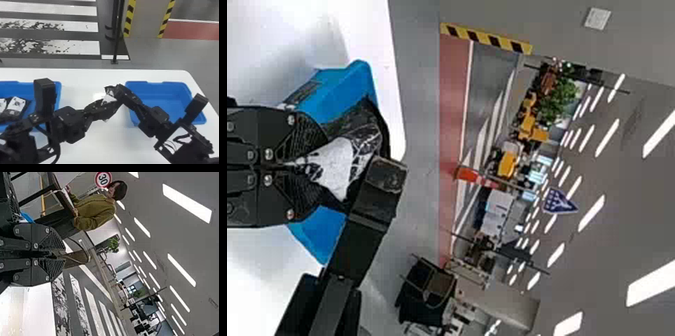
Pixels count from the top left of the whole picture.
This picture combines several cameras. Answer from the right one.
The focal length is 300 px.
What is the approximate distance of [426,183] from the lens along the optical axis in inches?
156.47

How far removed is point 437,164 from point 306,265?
3.579 m

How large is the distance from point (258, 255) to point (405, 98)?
2.251 metres

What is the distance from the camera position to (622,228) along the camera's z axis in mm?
4390

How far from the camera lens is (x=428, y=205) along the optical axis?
4368 millimetres

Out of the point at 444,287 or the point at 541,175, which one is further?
the point at 541,175

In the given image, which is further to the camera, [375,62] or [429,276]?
[429,276]

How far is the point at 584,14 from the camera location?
2104mm

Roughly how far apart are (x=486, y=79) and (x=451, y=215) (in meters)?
2.720

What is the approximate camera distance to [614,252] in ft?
14.217

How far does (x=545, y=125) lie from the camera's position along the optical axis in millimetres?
11146

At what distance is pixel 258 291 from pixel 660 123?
552.2cm

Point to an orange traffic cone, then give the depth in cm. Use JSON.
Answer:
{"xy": [467, 174], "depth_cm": 517.7}

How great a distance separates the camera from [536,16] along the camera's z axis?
222.6 cm

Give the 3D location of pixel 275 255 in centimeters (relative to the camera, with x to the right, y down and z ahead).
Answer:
(-30.0, 15.0, 49.0)

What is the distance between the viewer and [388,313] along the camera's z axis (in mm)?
4411

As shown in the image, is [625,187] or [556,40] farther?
[625,187]

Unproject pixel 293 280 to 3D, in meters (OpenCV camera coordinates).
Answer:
(-0.307, 0.221, 0.563)
